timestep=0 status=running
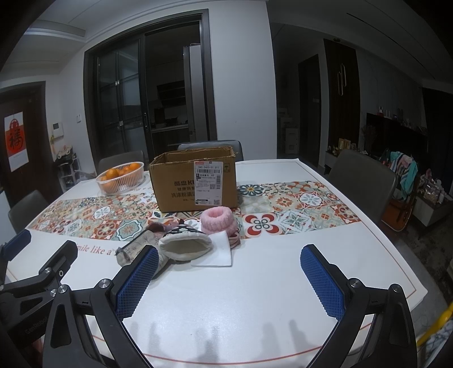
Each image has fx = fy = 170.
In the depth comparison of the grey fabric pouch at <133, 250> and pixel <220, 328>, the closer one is pixel <220, 328>.
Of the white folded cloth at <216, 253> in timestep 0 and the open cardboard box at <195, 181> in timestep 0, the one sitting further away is the open cardboard box.
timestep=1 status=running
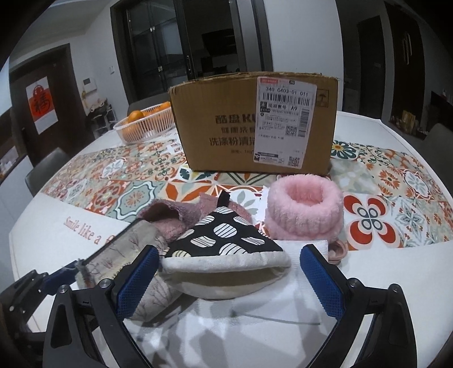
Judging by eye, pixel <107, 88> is 145 cm from the camera.
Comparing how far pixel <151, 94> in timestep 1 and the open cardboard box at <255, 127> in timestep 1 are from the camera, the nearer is the open cardboard box at <255, 127> in timestep 1.
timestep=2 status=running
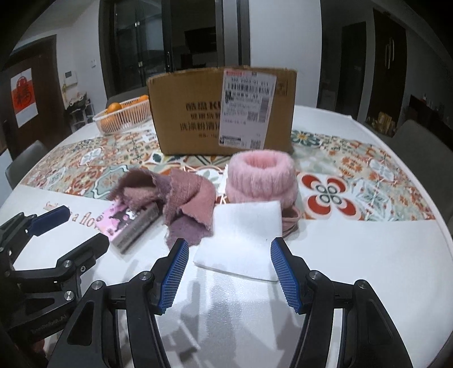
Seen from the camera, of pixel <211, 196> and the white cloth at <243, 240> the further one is pixel <211, 196>.
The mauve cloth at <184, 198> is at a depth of 20 cm.
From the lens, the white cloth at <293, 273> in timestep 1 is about 15 cm away.
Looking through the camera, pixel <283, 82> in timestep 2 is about 20 cm away.
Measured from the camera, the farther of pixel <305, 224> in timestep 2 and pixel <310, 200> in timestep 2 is pixel <310, 200> in timestep 2.
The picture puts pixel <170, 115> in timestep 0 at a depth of 347 cm.
